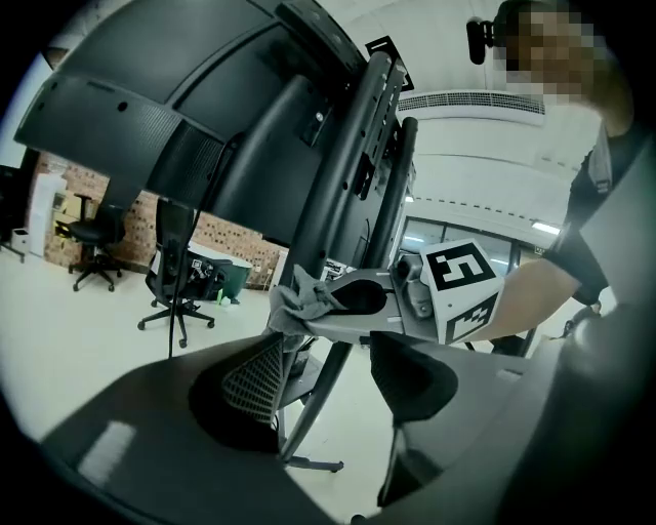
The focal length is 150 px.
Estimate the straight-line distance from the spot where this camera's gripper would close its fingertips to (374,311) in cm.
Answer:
5.2

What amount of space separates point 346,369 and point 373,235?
1.660 m

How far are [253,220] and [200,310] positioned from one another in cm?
186.9

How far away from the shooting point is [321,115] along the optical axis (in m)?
0.236

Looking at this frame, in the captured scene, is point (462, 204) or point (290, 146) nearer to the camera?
point (290, 146)

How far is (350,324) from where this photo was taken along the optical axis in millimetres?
139

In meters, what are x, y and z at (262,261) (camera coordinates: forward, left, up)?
(2.731, 1.185, -0.052)

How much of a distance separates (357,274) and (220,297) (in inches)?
84.20

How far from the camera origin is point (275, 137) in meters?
0.197

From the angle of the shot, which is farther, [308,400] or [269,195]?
[308,400]

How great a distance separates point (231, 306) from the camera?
179.9 cm

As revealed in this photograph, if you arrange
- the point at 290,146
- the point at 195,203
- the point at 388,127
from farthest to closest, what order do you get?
the point at 388,127
the point at 290,146
the point at 195,203

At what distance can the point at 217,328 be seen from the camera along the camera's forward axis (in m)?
1.262

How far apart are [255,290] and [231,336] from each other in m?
1.490

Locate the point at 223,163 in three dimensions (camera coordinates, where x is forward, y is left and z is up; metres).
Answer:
(0.173, 0.144, 0.134)

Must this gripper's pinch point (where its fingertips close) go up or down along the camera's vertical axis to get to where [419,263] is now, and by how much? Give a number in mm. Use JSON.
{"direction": "up", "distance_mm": 50}

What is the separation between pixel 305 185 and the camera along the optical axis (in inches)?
10.38

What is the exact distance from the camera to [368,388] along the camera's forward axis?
1235mm

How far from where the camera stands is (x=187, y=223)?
2.288 feet

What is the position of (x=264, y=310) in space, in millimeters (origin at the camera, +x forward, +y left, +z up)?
(2097, 902, -740)

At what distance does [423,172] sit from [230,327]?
11.856 feet

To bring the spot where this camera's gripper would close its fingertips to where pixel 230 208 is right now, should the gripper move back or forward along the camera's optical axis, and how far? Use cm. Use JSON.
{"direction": "forward", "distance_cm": 7.3}

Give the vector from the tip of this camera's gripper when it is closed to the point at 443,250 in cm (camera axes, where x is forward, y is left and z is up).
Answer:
(2.4, -10.8, 6.2)

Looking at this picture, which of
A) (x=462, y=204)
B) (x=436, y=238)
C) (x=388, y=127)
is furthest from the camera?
(x=436, y=238)

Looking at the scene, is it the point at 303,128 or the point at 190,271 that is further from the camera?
the point at 190,271

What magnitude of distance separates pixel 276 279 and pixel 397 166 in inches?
114.37

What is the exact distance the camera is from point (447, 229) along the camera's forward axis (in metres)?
3.121
